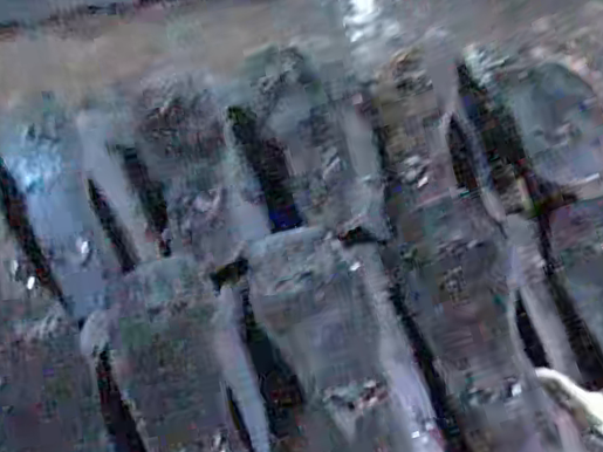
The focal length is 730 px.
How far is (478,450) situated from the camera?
53.0 cm

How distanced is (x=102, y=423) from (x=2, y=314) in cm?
14.2

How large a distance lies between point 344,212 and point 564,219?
0.197 meters

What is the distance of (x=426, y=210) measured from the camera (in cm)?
66.8

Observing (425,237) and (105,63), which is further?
(105,63)

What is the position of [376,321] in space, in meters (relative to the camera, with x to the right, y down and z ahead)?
(0.061, 0.078, 0.593)

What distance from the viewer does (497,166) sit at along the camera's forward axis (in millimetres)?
686

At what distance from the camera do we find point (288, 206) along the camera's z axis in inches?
26.92

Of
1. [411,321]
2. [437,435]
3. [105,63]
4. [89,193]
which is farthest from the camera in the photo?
[105,63]

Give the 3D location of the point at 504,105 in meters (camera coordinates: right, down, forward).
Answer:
(0.205, -0.121, 0.731)

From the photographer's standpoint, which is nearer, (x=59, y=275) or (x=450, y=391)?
(x=450, y=391)

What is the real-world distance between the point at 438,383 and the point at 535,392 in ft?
0.236

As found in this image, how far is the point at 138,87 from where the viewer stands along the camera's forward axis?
29.88 inches

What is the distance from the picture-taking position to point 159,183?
696 mm

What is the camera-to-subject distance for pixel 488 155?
2.279 feet

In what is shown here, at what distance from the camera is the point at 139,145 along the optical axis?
0.715 metres

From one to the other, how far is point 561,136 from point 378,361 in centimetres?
30.6

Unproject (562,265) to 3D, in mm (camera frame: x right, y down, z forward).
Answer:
(221, 33, 611)

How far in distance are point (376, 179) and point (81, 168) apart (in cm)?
28.2

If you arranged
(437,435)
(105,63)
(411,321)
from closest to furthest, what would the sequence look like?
(437,435) → (411,321) → (105,63)

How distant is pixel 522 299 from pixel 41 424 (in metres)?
0.381

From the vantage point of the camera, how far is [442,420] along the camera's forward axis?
21.35 inches

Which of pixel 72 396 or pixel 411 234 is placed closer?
pixel 72 396
